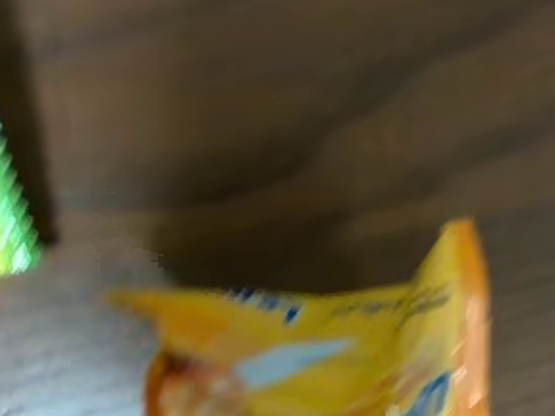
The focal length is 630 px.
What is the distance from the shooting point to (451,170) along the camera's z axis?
0.131 meters

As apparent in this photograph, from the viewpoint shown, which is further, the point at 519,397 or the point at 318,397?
the point at 519,397

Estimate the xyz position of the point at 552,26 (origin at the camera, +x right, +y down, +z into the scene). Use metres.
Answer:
(0.058, -0.038, 0.131)

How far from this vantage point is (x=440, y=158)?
0.131 m

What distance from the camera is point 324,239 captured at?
131 mm

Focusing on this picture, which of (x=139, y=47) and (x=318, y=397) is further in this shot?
(x=139, y=47)

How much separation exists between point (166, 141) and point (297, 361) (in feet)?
0.176

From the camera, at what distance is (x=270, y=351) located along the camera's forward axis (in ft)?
0.343

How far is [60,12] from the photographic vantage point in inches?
5.04

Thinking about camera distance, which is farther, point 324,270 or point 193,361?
point 324,270

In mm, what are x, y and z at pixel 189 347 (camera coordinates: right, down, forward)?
(-15, 24, 105)

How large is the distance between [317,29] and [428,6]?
0.024m

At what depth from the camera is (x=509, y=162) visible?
0.132m

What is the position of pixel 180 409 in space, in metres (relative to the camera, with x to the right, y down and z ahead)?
(-0.016, 0.033, 0.101)

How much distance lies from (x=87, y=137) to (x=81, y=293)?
0.104ft

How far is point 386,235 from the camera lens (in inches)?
5.18

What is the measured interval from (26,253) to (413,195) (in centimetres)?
7.9

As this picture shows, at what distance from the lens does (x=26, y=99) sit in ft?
0.421

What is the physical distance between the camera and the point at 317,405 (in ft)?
0.322

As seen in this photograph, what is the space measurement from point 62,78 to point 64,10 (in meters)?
0.013

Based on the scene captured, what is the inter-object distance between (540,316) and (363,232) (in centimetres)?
4.4
